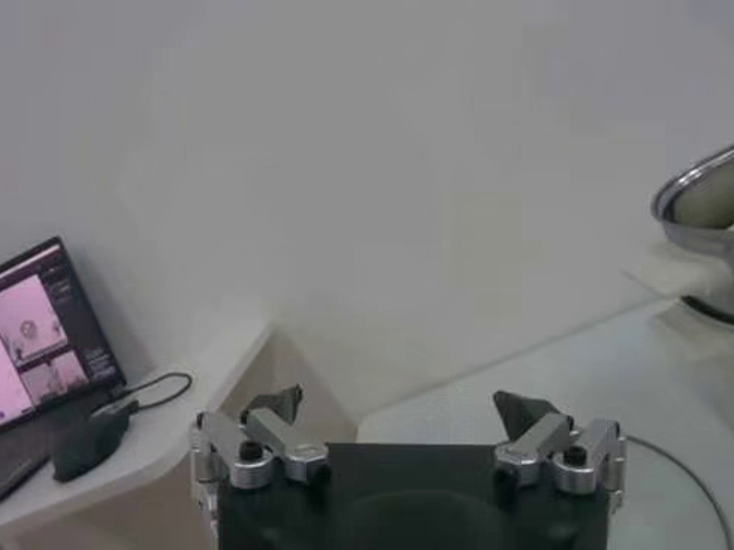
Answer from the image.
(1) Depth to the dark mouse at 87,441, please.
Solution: 51.2 centimeters
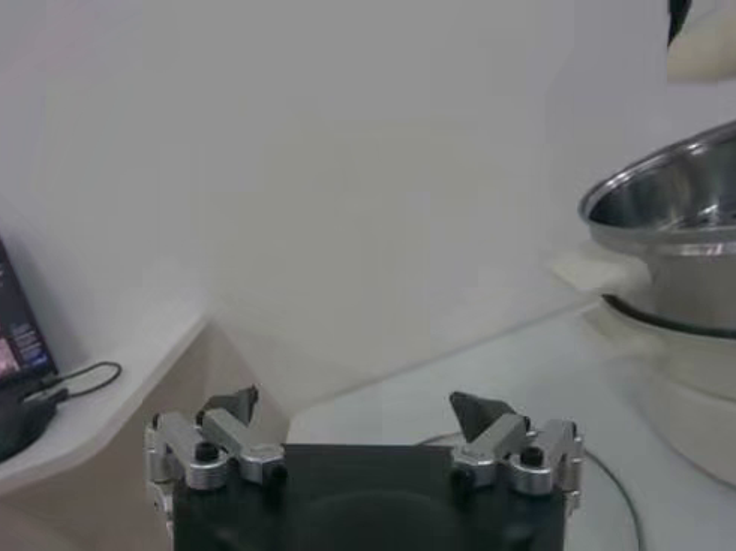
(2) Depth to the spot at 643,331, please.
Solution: 37.9 centimeters
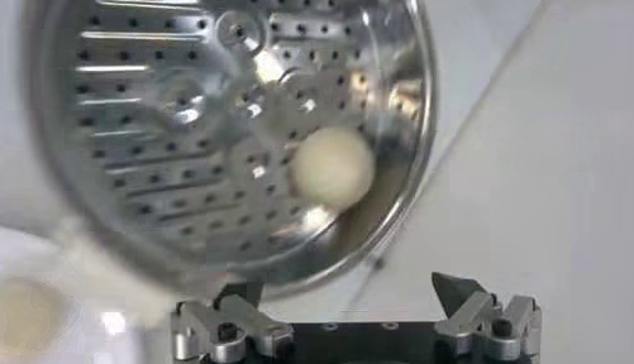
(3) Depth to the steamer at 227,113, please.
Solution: 34.8 centimeters
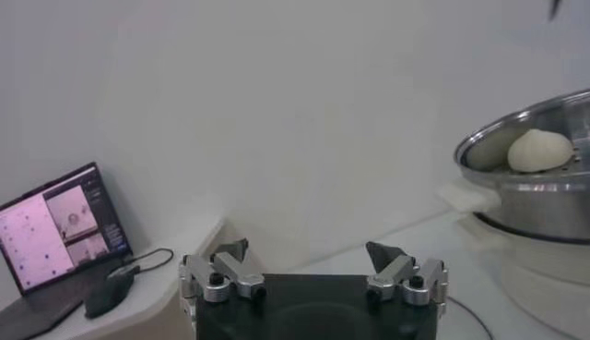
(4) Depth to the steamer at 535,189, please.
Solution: 29.8 centimeters
